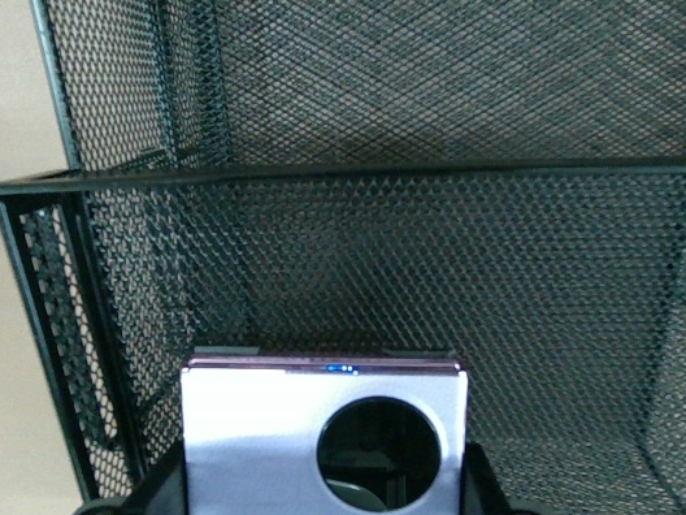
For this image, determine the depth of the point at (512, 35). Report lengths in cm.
23.8 centimeters
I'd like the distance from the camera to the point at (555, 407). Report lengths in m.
0.294 meters
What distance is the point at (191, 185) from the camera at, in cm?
12.2 centimeters
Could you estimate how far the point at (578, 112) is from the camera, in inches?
9.7 inches
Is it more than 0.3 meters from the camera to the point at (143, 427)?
No
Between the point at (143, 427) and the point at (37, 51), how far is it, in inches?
7.9 inches
